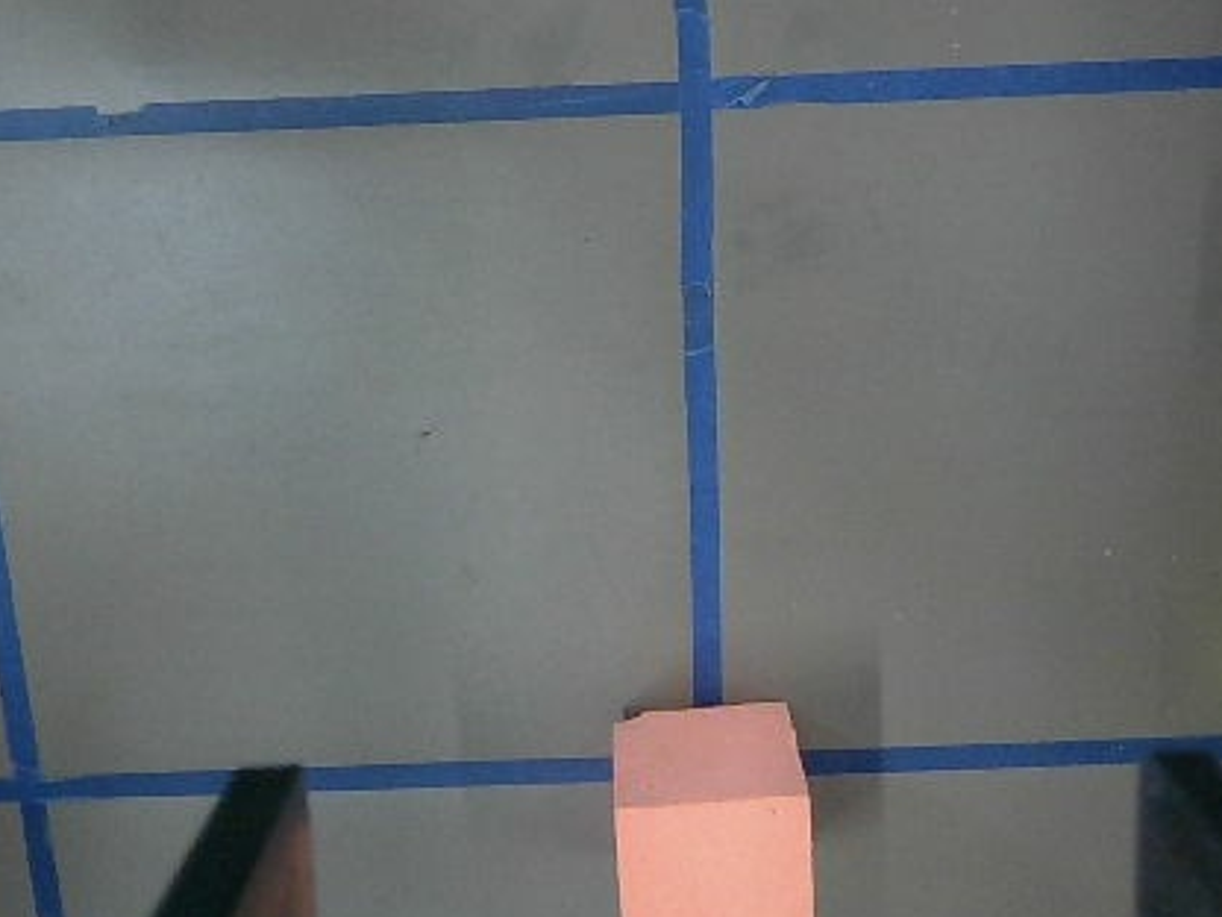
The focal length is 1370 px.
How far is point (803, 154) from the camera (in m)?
0.439
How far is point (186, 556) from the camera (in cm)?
47.4
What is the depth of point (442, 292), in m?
0.451
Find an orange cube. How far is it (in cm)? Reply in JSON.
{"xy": [709, 780], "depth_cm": 44.0}
